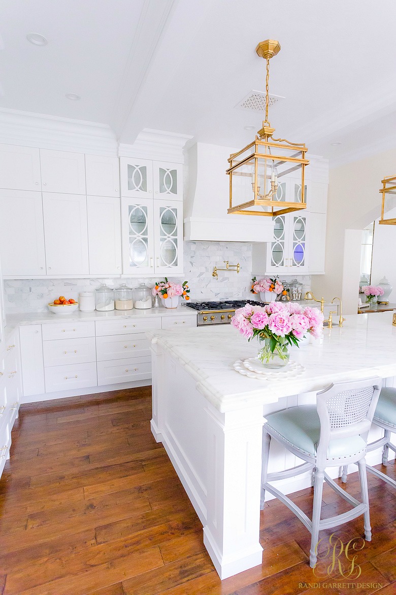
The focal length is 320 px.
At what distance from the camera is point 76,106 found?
118 inches

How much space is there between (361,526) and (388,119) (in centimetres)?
347

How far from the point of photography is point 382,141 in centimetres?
380

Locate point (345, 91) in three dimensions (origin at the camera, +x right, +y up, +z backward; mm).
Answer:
(1252, 1738, -2744)

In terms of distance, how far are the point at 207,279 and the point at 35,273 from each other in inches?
85.5

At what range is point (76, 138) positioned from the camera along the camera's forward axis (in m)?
3.46

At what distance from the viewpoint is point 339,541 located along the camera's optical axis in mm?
1729

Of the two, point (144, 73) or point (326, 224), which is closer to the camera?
point (144, 73)

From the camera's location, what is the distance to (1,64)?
2.36 metres

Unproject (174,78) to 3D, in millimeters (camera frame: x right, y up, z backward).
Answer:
(-179, 1702, -2520)

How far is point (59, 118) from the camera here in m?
3.23

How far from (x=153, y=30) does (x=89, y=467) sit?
2874 mm

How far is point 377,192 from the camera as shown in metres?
4.03

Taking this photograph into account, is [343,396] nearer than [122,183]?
Yes

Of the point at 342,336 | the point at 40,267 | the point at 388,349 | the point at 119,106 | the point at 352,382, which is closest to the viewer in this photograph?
the point at 352,382

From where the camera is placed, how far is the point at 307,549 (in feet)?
5.51

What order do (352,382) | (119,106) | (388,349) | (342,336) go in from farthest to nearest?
(119,106) > (342,336) > (388,349) > (352,382)

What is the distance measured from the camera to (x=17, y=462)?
7.95ft

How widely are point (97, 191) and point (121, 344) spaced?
1720 millimetres

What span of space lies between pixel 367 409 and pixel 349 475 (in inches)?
38.1

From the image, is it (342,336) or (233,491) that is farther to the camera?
(342,336)

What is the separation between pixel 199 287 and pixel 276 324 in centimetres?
307

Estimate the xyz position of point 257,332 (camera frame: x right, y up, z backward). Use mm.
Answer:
(297, -176, -1617)
